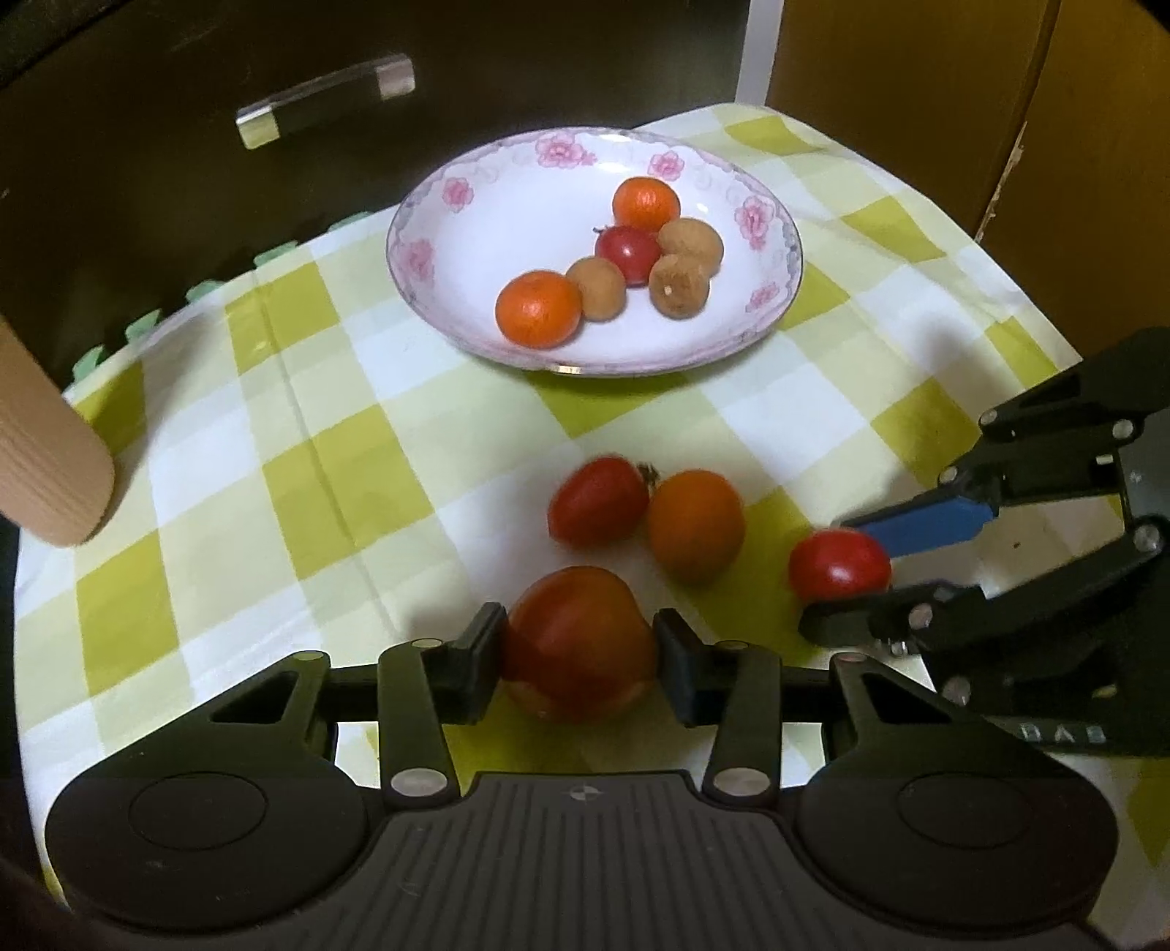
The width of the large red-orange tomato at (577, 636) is 0.037 metres.
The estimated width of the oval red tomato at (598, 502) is 0.027 metres.
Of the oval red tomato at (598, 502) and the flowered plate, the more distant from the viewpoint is the flowered plate.
